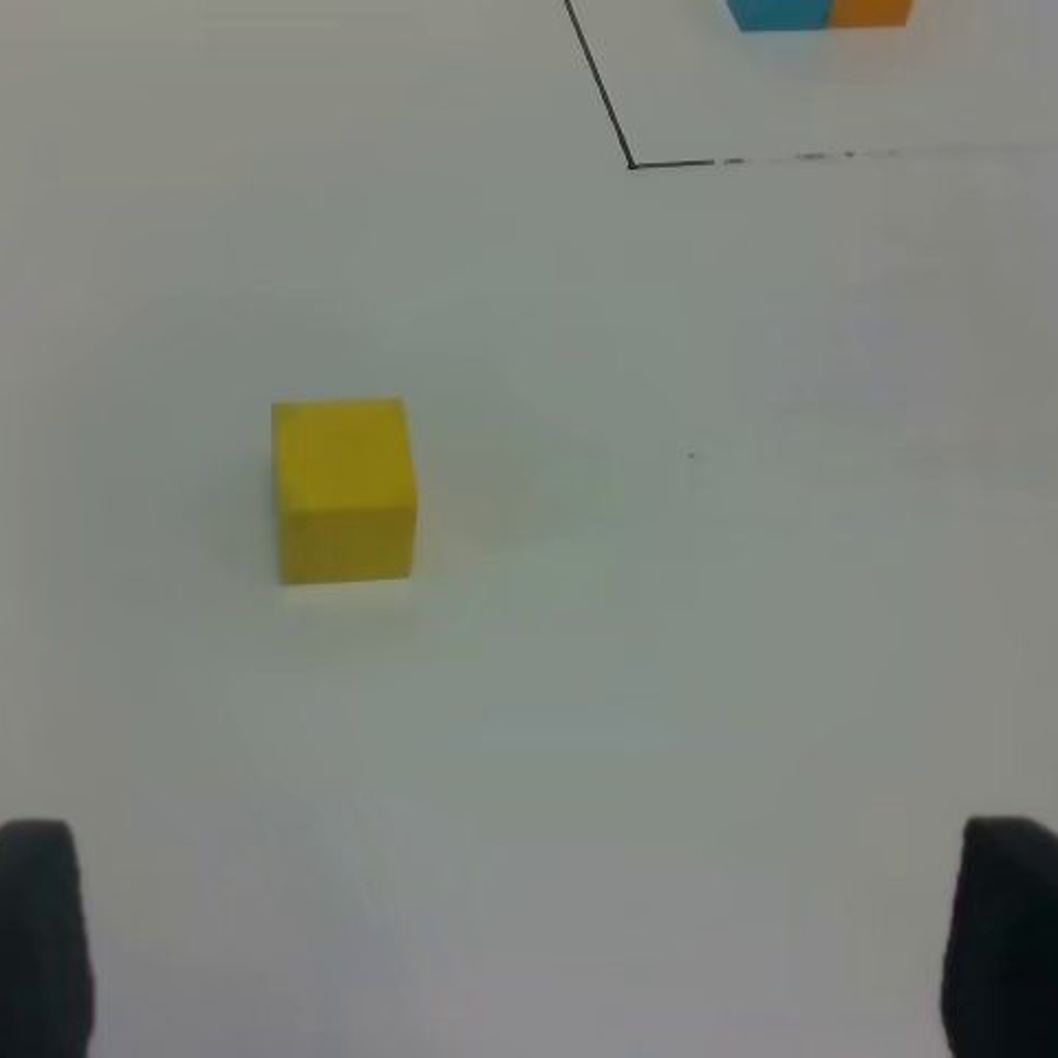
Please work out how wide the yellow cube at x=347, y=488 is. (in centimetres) 4.0 cm
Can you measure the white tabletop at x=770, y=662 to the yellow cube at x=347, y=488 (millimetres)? 135 mm
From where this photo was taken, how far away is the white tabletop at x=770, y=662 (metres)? 0.396 m
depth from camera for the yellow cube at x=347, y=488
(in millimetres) 377 mm
